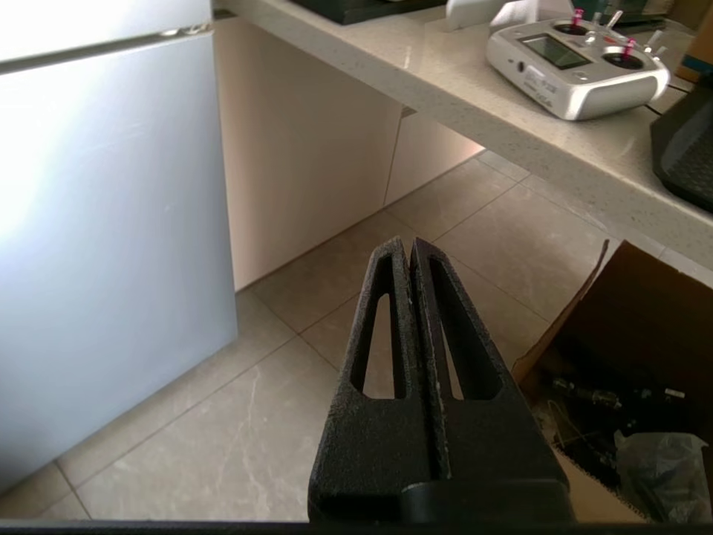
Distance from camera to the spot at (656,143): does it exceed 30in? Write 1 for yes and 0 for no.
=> 0
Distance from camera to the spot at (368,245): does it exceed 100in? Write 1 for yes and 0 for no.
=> 0
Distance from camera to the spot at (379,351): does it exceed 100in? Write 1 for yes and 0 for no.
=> 0
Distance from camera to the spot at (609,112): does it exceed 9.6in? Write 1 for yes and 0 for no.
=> 1
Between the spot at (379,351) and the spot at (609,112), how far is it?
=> 853mm
